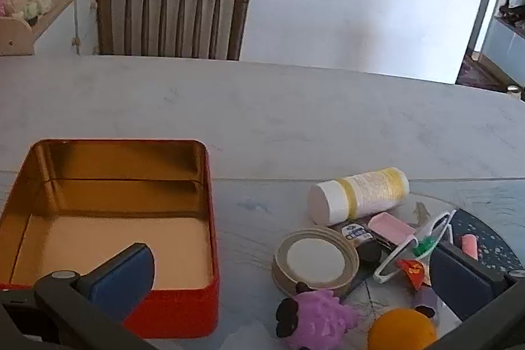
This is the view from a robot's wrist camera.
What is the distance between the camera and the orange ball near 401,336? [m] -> 0.287 meters
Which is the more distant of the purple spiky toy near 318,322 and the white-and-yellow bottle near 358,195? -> the white-and-yellow bottle
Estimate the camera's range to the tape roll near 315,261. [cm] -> 37.1 centimeters
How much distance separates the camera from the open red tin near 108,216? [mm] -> 404 millimeters
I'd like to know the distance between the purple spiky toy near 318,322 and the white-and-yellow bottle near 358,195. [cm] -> 15.7 centimeters
